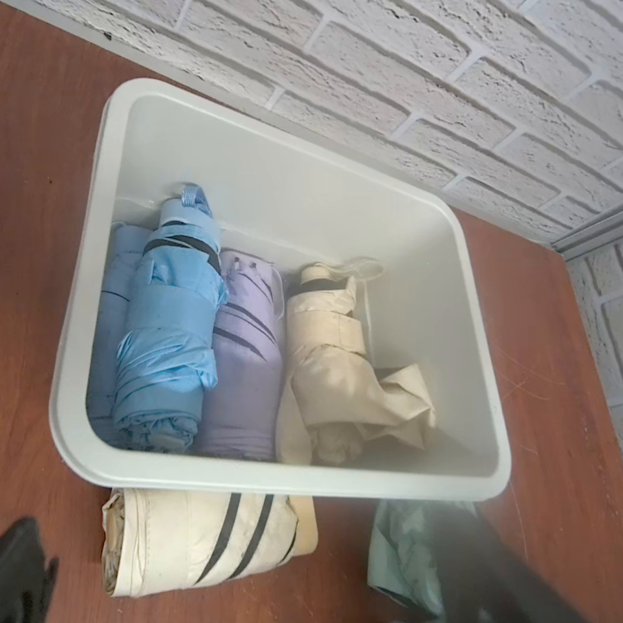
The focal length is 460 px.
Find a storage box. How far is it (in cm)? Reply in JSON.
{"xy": [306, 206], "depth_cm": 38.3}
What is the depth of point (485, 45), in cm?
50.9
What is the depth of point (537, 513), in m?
0.51
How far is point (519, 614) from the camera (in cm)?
6.8
